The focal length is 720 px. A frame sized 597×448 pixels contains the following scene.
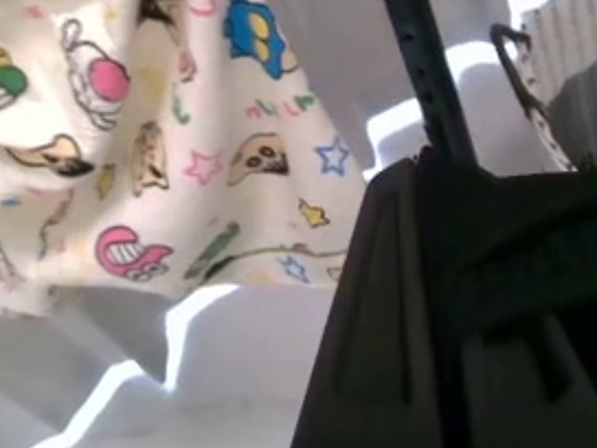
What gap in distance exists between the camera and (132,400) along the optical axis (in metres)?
1.317

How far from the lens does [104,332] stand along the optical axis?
1322 millimetres

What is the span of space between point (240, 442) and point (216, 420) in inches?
2.66

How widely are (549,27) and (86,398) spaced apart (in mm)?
1028

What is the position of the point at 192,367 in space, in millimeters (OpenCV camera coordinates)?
(-186, 257, 1313)

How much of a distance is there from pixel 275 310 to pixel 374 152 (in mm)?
410

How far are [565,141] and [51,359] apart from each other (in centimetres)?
96.6

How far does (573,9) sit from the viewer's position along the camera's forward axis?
954mm

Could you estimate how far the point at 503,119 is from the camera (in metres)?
1.428

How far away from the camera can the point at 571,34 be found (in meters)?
0.970

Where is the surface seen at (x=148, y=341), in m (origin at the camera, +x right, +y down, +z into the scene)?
(-0.275, 0.218, 1.371)

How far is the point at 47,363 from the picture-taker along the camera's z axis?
133.2cm

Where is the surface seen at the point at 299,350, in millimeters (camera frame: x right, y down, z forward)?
(6, 218, 1251)

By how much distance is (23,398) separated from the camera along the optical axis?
1317 millimetres

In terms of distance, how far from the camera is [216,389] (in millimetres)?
1266

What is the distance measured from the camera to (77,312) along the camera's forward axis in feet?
4.225
